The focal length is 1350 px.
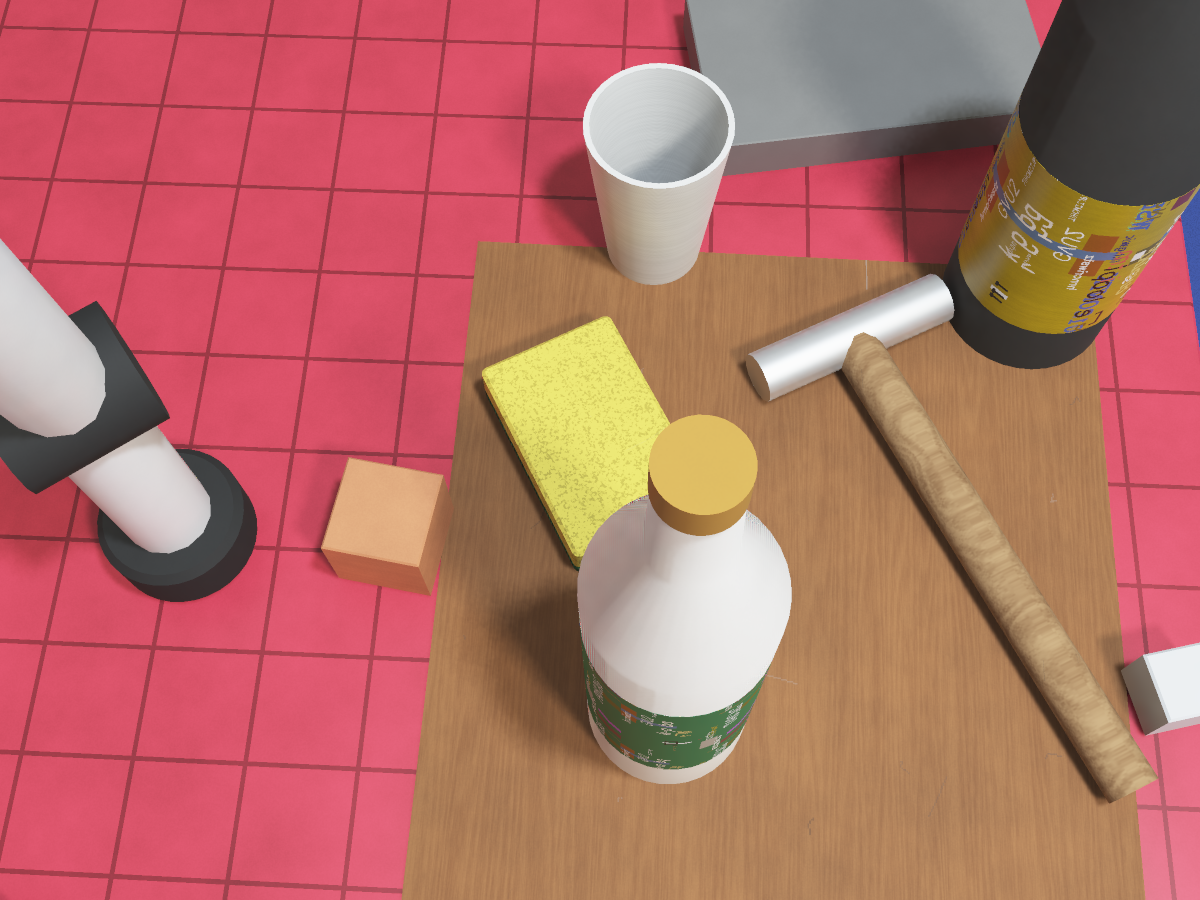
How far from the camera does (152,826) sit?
2.064 ft

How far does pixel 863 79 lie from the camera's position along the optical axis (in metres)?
0.76

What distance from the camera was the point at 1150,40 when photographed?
0.50 metres

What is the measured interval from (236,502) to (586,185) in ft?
0.88

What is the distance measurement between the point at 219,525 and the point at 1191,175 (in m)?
0.46

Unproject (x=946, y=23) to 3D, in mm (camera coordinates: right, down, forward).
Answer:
(198, -244, 771)

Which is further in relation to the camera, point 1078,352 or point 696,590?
point 1078,352

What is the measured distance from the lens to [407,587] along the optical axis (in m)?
0.66

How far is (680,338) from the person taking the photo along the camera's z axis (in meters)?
0.73

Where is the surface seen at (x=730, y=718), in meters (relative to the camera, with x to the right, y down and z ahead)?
(0.051, 0.105, 0.525)

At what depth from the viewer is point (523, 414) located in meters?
0.68

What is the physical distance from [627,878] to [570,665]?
0.338ft

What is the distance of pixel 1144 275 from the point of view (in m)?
0.74

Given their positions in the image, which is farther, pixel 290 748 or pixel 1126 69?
pixel 290 748

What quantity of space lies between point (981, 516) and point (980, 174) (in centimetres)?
22.0

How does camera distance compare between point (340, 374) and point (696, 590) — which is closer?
point (696, 590)

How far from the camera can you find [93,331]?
20.24 inches
